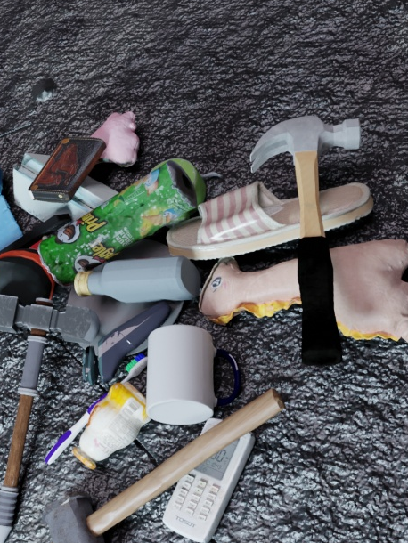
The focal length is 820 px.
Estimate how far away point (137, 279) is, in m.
1.034
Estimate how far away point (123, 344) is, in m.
1.014
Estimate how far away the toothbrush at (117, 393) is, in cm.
104.4
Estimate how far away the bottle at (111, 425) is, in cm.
99.3
